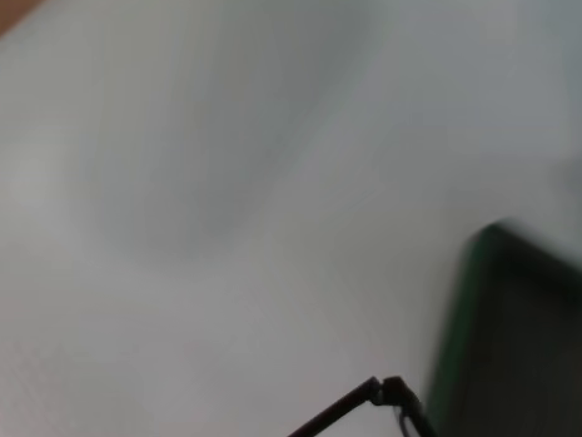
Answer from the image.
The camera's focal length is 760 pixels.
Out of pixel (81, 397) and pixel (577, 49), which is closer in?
pixel (81, 397)
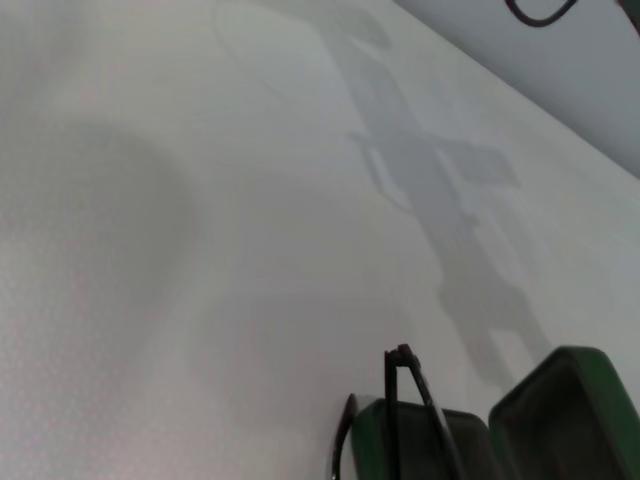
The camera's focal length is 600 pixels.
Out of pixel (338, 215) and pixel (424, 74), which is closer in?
pixel (338, 215)
